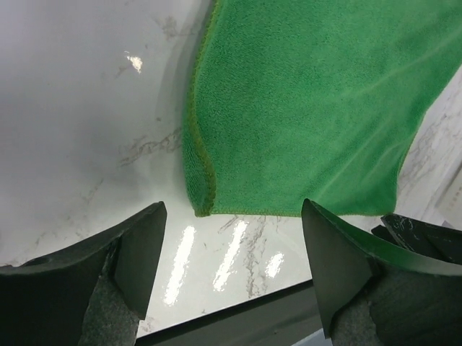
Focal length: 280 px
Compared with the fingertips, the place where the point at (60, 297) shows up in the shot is lower.
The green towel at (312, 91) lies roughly 4.0 inches from the fingertips.
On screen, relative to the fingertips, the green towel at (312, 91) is higher.
